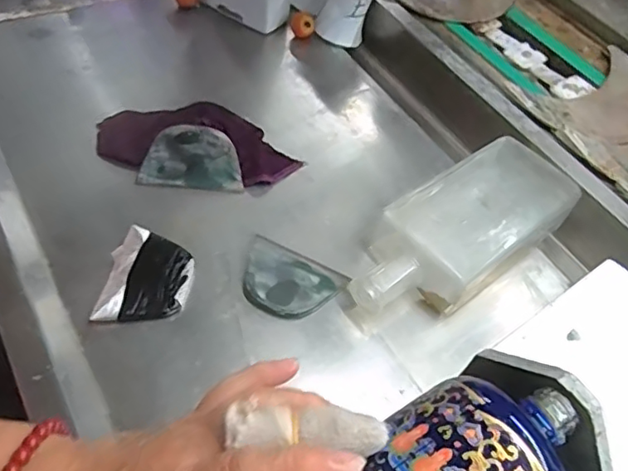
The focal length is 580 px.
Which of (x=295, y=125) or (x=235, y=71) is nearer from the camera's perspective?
(x=295, y=125)

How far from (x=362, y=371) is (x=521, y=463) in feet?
0.642

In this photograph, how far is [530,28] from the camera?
708 millimetres

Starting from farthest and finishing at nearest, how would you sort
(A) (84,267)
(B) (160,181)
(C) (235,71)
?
(C) (235,71) > (B) (160,181) > (A) (84,267)

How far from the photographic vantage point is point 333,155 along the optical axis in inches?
22.12

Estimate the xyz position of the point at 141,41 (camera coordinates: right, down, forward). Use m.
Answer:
(-0.192, -0.216, 0.643)

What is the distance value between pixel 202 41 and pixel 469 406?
52.8 cm

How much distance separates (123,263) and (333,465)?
0.905 ft

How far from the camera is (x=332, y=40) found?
671 millimetres

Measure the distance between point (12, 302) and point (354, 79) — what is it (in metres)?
0.416

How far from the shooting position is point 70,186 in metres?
0.505

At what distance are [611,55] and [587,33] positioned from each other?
4.7cm

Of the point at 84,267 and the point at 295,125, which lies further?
the point at 295,125

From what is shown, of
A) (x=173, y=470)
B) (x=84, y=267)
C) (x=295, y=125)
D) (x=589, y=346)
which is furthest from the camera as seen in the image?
(x=295, y=125)

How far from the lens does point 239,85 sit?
24.06 inches

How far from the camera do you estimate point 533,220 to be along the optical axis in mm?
478

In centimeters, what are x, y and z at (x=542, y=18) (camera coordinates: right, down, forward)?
(28.3, -26.8, 71.5)

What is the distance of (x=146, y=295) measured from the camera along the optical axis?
42.4cm

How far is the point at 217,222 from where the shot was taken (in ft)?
1.600

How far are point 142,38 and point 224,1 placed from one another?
4.20 inches

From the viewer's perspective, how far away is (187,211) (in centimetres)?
49.0

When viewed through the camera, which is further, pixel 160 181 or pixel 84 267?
pixel 160 181

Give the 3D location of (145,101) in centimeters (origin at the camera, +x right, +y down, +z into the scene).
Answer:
(-17.5, -14.0, 60.2)
